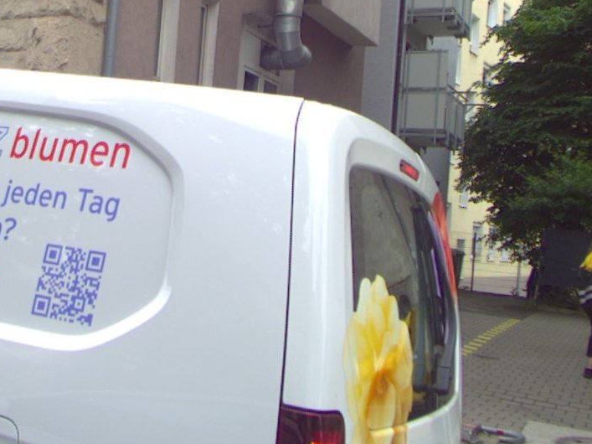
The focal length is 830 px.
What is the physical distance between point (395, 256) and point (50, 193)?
0.81 metres

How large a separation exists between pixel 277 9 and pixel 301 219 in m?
10.5

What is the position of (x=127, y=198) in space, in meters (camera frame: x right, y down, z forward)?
(-0.33, -0.04, 1.60)

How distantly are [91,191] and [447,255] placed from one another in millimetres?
1029

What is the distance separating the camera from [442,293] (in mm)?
2271

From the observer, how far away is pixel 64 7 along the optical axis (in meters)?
7.22

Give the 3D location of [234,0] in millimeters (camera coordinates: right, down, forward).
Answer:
(-800, -2689, 10385)

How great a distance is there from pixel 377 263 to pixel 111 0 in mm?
6549

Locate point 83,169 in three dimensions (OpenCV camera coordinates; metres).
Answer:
(-0.46, -0.11, 1.72)

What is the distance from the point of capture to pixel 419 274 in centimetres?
209

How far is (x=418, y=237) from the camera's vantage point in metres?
2.18

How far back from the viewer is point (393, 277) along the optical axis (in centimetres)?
192

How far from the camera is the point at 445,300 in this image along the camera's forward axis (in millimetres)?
2226

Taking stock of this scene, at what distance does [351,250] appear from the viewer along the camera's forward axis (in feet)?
5.36

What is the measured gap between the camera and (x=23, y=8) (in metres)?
7.43

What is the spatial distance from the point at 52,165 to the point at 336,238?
0.62 meters

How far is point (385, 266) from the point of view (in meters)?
1.81
